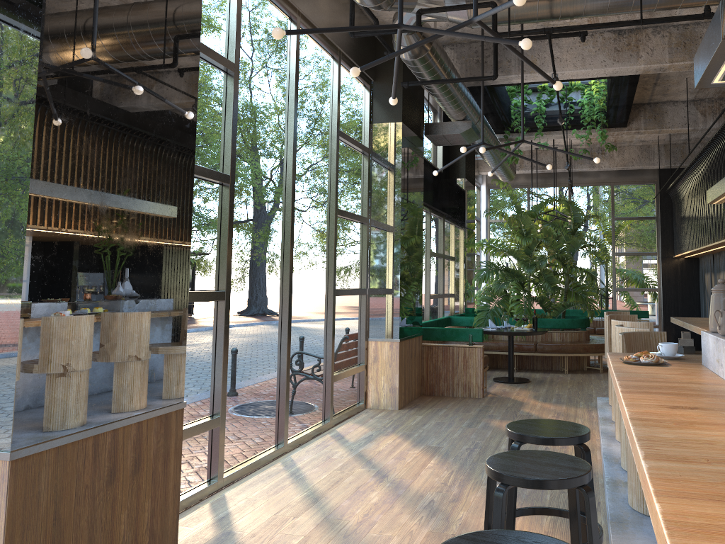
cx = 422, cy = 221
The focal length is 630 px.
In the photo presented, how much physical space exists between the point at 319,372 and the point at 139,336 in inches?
126

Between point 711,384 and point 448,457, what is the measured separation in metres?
3.23

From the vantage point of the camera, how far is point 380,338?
281 inches

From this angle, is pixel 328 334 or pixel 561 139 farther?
pixel 561 139

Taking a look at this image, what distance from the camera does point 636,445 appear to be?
1396 millimetres

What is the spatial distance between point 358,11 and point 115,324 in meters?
5.02

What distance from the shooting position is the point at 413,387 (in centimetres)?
759

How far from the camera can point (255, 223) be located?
193 inches

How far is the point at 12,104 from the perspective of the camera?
2.45 m

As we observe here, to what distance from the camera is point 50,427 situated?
247 centimetres

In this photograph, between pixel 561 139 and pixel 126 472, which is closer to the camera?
pixel 126 472

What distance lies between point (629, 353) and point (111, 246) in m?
2.56

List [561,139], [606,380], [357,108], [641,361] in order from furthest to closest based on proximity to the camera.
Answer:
[561,139], [606,380], [357,108], [641,361]

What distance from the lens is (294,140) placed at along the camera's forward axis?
17.8ft

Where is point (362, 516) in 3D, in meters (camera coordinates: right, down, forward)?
(-0.36, 1.78, 3.80)

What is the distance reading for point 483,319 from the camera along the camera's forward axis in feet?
34.7

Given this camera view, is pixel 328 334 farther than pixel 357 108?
No

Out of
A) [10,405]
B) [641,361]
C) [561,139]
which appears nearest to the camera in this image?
[10,405]

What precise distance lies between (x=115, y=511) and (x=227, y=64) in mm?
2903

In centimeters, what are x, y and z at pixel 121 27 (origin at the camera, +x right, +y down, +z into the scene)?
(-138, -89, 288)

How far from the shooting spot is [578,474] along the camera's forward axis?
7.69 ft

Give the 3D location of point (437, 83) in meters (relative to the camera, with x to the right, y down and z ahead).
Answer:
(0.14, -1.31, 5.96)

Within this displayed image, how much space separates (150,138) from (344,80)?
153 inches
